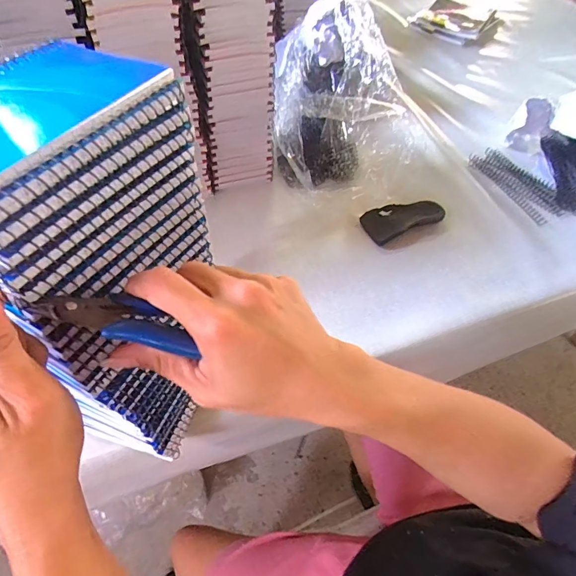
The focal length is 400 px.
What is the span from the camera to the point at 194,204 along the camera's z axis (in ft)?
0.87

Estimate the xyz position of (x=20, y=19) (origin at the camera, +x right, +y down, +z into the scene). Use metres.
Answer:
(-0.257, -0.258, 0.380)

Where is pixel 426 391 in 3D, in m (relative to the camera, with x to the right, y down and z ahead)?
(0.086, 0.064, 0.244)

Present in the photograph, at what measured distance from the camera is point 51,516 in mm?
184

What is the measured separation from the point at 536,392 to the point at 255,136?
1204 millimetres

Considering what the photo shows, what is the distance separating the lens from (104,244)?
214 millimetres

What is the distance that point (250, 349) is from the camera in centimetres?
19.6

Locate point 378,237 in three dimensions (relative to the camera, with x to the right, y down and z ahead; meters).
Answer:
(0.124, -0.069, 0.539)

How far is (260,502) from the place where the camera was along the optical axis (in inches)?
41.95

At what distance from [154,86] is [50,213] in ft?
0.30

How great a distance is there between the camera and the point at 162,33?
406 mm

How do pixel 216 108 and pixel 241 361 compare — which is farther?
pixel 216 108

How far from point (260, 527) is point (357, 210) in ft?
2.89

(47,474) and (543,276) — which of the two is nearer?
(47,474)

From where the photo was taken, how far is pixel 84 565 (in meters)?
0.20

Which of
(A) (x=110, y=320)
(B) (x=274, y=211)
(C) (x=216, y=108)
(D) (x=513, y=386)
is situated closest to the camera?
(A) (x=110, y=320)

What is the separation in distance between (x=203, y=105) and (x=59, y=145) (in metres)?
0.36

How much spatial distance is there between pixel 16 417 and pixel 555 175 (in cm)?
75.0

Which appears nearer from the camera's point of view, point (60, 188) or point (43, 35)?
point (60, 188)

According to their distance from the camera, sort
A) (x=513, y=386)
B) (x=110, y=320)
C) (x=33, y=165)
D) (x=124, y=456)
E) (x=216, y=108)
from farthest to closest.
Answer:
(x=513, y=386), (x=216, y=108), (x=124, y=456), (x=110, y=320), (x=33, y=165)

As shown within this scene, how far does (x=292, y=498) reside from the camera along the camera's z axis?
3.528ft

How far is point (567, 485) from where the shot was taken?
244mm

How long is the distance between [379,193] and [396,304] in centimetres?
18.8
